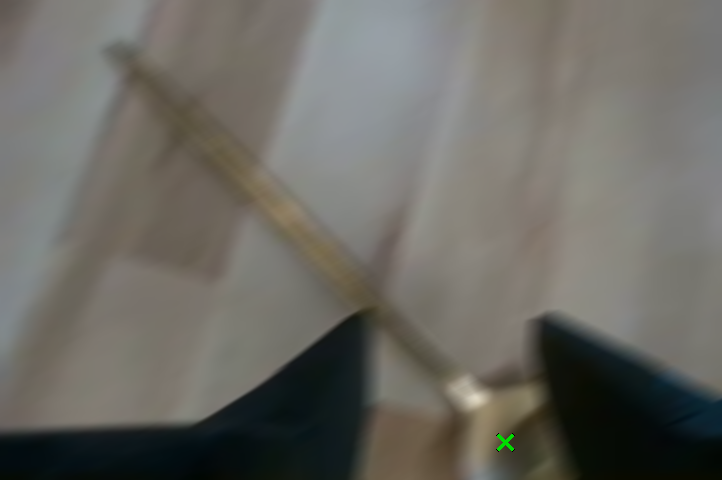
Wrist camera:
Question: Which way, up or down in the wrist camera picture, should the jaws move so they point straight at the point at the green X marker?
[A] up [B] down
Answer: B

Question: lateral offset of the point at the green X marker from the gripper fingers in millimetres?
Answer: 12 mm to the right

